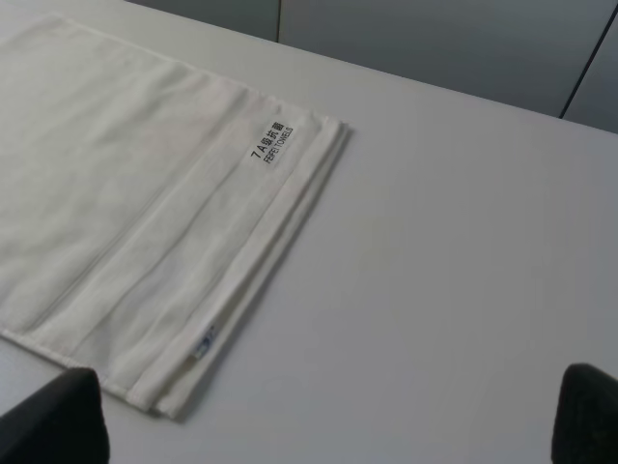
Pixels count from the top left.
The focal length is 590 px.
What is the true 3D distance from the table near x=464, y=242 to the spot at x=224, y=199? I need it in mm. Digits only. 198
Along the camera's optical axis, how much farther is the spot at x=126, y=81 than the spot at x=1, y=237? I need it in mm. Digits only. 118
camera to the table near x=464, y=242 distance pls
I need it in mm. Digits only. 481
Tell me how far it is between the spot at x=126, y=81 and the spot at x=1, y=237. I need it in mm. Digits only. 192
